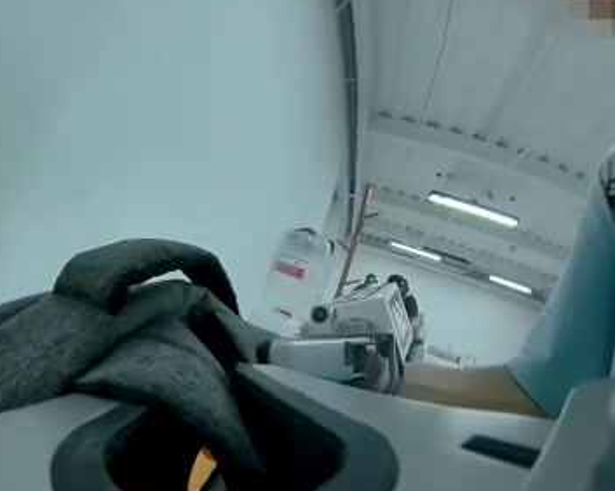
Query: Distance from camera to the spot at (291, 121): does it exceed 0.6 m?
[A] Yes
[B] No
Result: [A]
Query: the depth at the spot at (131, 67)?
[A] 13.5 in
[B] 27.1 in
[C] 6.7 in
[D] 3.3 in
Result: [A]
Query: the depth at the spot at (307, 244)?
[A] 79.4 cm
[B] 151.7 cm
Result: [B]
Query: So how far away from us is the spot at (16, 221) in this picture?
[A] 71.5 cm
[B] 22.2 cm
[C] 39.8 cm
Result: [B]
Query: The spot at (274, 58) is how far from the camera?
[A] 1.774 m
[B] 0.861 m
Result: [B]
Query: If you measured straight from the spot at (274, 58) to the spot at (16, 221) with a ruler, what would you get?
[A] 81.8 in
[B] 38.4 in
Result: [B]
